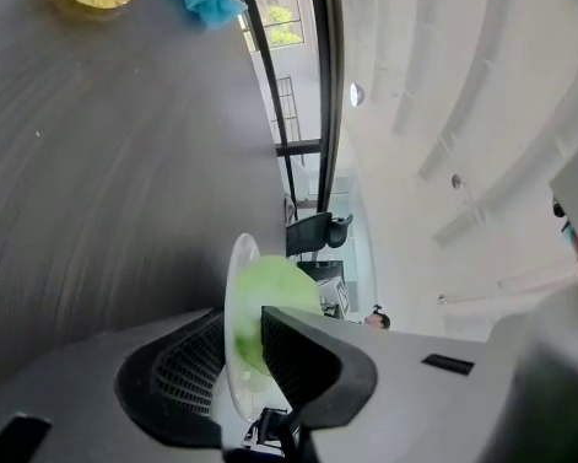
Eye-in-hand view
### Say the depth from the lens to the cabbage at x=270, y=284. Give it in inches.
5.0 inches

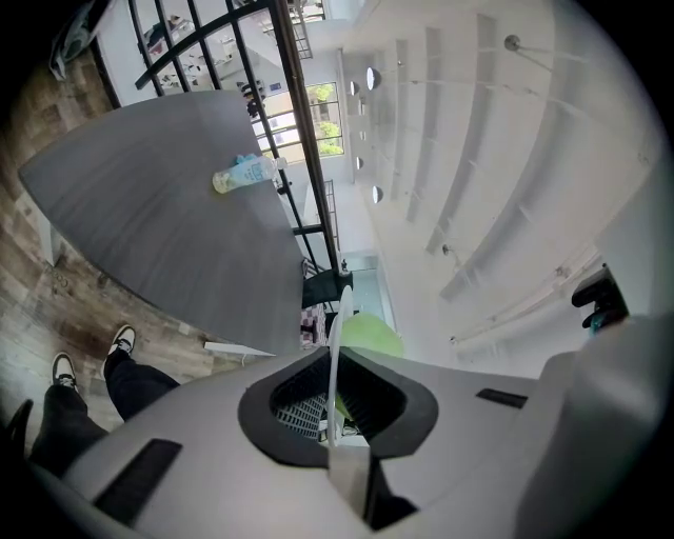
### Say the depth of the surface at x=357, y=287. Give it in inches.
192.6 inches

